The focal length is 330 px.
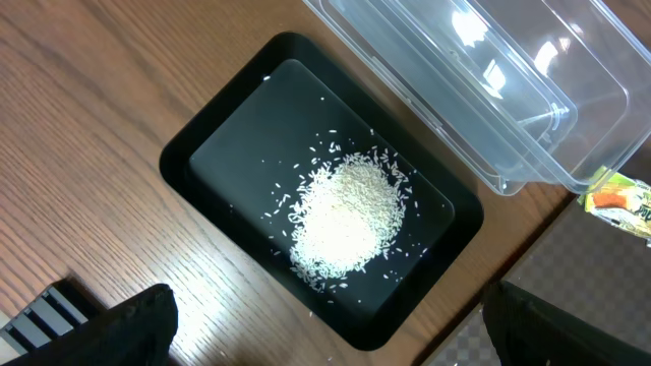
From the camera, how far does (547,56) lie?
349mm

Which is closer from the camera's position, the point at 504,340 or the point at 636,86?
the point at 504,340

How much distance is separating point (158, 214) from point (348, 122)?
216 millimetres

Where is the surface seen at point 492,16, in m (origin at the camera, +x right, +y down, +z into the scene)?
(0.184, -0.187, 0.365)

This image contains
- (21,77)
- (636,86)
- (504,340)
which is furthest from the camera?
(21,77)

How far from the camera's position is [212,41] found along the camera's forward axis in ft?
1.131

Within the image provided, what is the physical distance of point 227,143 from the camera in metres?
0.340

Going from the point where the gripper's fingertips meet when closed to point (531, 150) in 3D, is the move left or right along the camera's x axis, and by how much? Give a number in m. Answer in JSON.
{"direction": "right", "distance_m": 0.166}

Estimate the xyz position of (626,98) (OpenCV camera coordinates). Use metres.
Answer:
(0.277, -0.080, 0.304)

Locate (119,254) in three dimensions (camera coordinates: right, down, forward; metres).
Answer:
(-0.208, 0.071, 0.327)

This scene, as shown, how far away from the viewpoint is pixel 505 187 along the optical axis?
14.42 inches

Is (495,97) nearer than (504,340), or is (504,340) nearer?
(504,340)

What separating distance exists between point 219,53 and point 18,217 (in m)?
0.255

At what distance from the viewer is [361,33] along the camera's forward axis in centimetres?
35.3

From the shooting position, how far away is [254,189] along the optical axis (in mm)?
340

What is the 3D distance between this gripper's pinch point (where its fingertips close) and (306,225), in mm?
249

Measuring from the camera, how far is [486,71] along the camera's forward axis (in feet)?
1.220

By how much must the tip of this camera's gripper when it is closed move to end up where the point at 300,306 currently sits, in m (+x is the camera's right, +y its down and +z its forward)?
(-0.027, 0.093, 0.245)

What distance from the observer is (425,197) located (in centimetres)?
35.8

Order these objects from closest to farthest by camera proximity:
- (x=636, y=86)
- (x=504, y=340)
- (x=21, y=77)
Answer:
(x=504, y=340) < (x=636, y=86) < (x=21, y=77)

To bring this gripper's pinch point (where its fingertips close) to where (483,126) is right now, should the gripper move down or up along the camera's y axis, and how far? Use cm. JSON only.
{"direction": "up", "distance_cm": 8.6}

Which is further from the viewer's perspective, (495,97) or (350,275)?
(495,97)

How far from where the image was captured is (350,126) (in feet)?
1.158

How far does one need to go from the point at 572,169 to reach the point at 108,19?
0.469 meters

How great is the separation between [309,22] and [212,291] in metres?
0.300

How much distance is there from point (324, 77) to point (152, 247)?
24.8 cm

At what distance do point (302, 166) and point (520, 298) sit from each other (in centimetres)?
28.0
